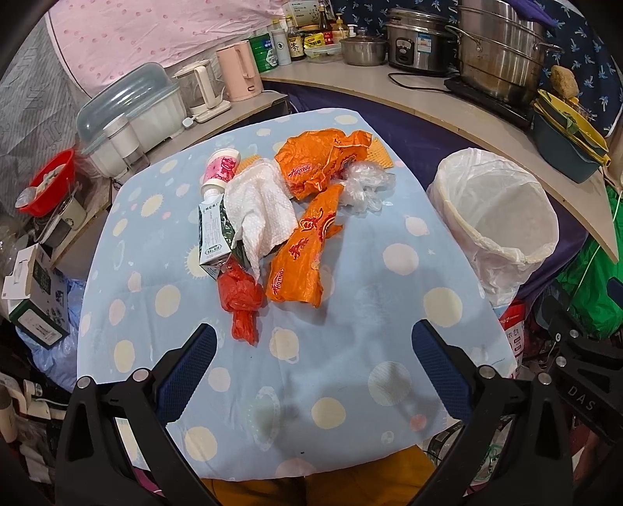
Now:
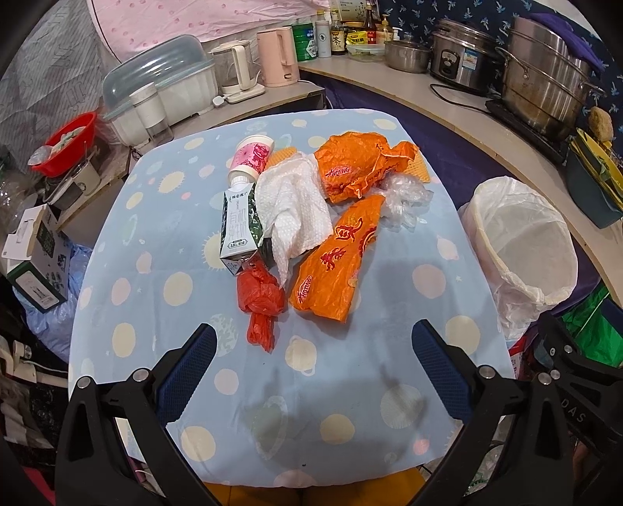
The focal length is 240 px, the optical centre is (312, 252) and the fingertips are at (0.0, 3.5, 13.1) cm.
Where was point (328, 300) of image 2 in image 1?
[296, 285]
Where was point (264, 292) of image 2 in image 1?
[240, 288]
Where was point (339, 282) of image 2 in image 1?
[304, 267]
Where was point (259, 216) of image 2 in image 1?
[231, 222]
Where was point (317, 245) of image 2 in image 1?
[285, 239]
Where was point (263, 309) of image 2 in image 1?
[242, 305]
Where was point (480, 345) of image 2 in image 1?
[464, 315]
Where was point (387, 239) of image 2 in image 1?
[354, 225]
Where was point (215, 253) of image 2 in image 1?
[196, 263]
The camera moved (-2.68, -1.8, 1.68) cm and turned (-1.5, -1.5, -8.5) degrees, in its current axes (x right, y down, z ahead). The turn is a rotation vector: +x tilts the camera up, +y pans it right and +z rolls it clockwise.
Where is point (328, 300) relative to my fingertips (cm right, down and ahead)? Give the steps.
Same point in image 1: (296, 285)
Lens distortion: small
With the camera's turn undone = (296, 285) rotated by (1.5, 1.5, 8.5) degrees = (298, 276)
Shift in x = 298 − 328 = -30 px
Pixels from centre = 298 − 312 = -14 px
Depth = (focal length × move right − pixels from centre × move ahead) ÷ shift = (240 × (-2.68) − (-14) × 1.68) ÷ (-30) = (-643.2 − (-23.52)) ÷ (-30) = -619.68 ÷ (-30) = 20.7 cm
Right of the camera = (x − centre x) × depth ÷ focal length = (328 − 312) × 20.7 ÷ 240 = 1.4 cm
Down from the camera = (y − centre y) × depth ÷ focal length = (300 − 252) × 20.7 ÷ 240 = 4.1 cm
From the fingertips = (right, down, depth) − fingertips = (1.4, 4.1, 20.7) − (0.0, 3.5, 13.1) = (1.4, 0.6, 7.6) cm
Would closing now pinch that exact spot? no
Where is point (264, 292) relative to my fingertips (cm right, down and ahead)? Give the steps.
Same point in image 1: (240, 288)
Lens distortion: too large to triangulate
Estimated depth ≈ 23.0 cm
Right of the camera = (x − centre x) × depth ÷ focal length = (264 − 312) × 23.0 ÷ 240 = -4.6 cm
Down from the camera = (y − centre y) × depth ÷ focal length = (292 − 252) × 23.0 ÷ 240 = 3.8 cm
From the fingertips = (right, down, depth) − fingertips = (-4.6, 3.8, 23.0) − (0.0, 3.5, 13.1) = (-4.6, 0.3, 9.9) cm
Would closing now pinch that exact spot? no
